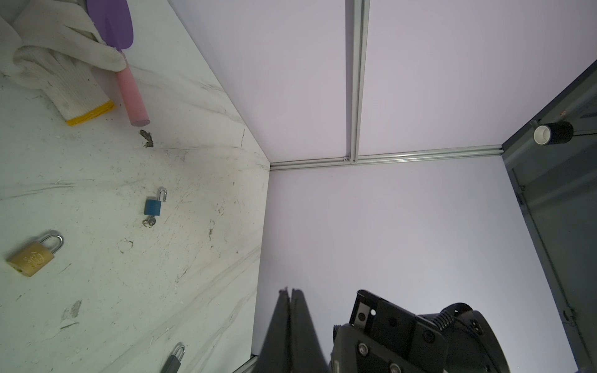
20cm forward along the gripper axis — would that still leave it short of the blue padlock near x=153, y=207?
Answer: yes
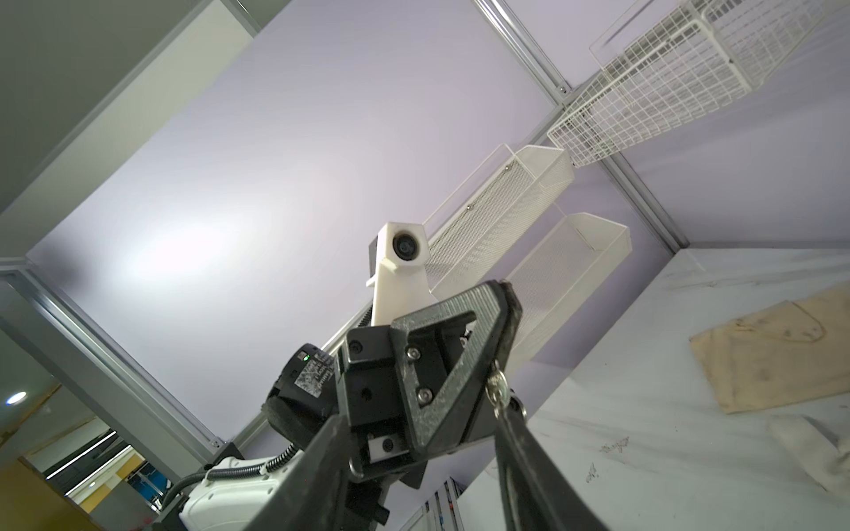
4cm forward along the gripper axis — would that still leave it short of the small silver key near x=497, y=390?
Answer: no
